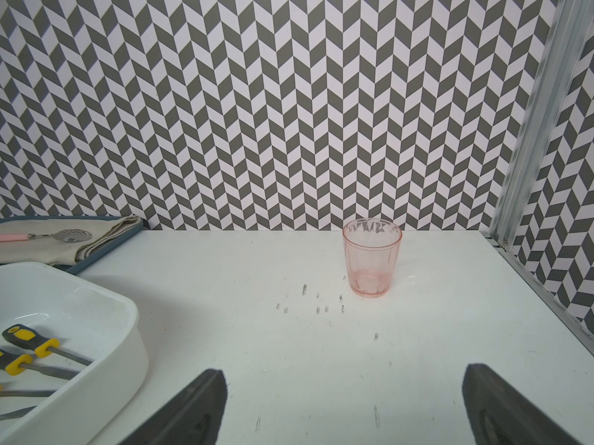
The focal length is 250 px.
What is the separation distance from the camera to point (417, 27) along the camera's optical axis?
351 mm

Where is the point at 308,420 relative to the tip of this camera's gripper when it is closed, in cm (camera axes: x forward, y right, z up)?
(11.1, -0.5, -10.0)

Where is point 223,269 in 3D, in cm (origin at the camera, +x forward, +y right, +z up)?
(39.0, -10.9, -6.7)

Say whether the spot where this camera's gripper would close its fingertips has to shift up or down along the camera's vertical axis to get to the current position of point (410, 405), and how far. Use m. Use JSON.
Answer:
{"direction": "down", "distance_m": 0.095}

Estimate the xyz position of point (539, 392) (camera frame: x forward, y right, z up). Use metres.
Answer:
(0.200, 0.220, -0.144)

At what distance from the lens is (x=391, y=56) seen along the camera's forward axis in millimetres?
370

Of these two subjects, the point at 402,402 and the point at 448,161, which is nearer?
the point at 402,402

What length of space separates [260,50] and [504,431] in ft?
1.502

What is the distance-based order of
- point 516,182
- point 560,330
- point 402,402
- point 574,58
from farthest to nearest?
1. point 516,182
2. point 574,58
3. point 560,330
4. point 402,402

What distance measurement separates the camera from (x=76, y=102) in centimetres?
46.4

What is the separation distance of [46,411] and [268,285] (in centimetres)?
21.8

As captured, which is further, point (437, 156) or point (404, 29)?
point (437, 156)

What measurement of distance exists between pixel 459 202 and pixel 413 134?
0.152 meters

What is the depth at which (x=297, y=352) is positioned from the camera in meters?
0.257

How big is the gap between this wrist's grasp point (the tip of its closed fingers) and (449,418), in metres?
0.179

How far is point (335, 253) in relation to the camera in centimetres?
40.6

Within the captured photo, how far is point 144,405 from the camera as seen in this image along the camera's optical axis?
0.227 metres

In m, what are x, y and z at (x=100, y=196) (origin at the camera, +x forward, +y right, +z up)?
(0.532, -0.382, 0.047)

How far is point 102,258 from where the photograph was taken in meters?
0.444

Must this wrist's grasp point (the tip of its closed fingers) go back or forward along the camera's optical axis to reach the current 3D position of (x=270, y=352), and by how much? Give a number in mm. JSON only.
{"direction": "forward", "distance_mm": 169}

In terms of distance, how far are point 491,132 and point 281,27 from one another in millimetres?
368

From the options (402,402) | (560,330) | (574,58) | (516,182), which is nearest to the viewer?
(402,402)

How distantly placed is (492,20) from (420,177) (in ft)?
0.734

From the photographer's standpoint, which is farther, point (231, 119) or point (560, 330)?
point (231, 119)

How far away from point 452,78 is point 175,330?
19.80 inches

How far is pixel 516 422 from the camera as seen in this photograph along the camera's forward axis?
2.25 inches

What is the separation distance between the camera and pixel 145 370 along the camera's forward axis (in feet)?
0.797
